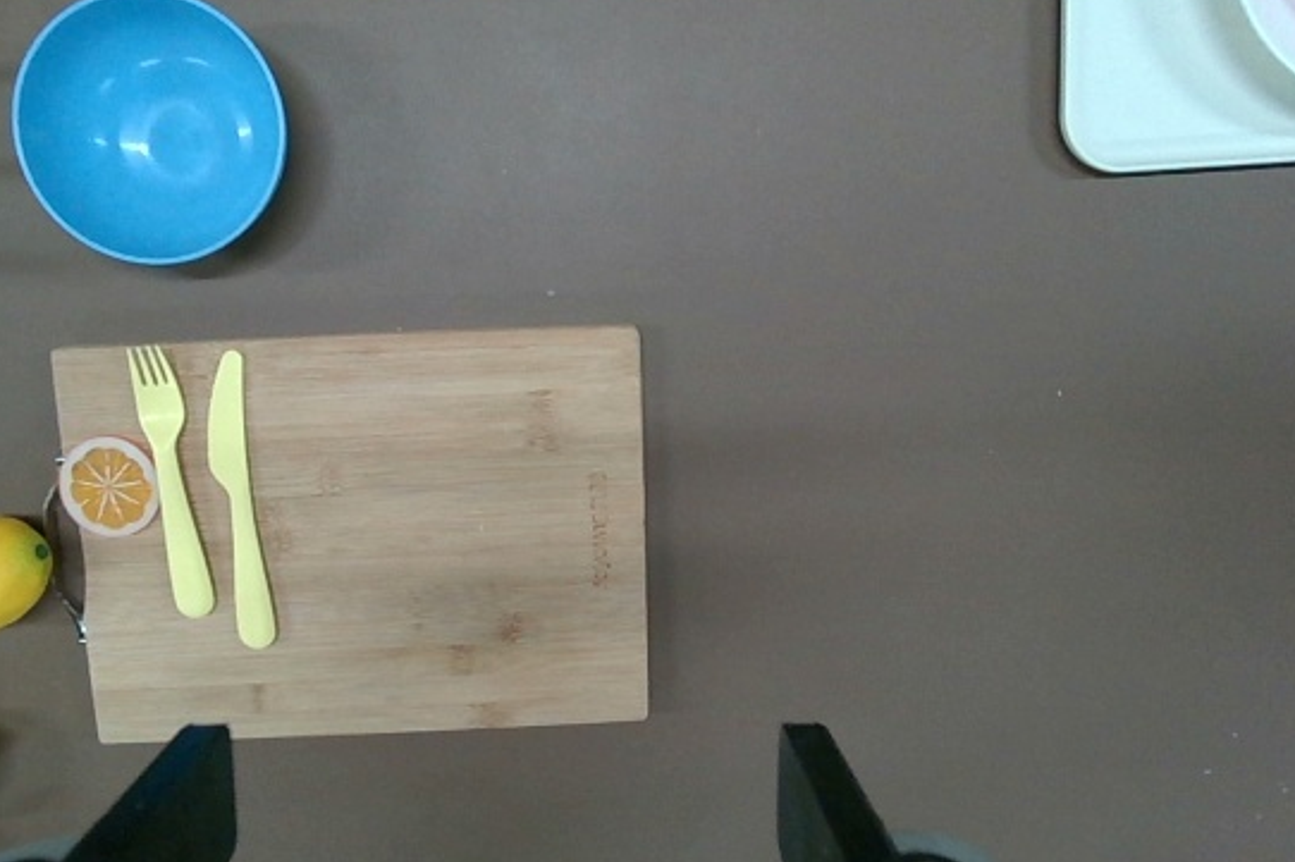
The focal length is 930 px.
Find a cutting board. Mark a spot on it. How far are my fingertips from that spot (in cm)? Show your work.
Where the fingertips would meet: pixel (508, 744), depth ~ 16.4 cm
Cutting board: pixel (450, 478), depth ~ 53.1 cm
Forward = object depth - fingertip depth = 53.1 - 16.4 = 36.7 cm
Right of the fingertips ~ -5.6 cm
Down from the fingertips ~ -1.4 cm
Distance = sqrt(forward**2 + right**2 + down**2) = sqrt(36.7**2 + (-5.6)**2 + (-1.4)**2) = 37.2 cm
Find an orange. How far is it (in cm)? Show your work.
Position in the image: (111, 497)
Opposite edges: (108, 438), (108, 536)
Span in pixels = 536 - 438 = 98 px
Actual span ~ 5.7 cm
Distance = focal length * actual span / span in pixels = 930 * 5.7 / 98 = 54.1 cm
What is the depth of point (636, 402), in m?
0.528
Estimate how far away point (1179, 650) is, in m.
0.575
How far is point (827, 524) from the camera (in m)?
0.556
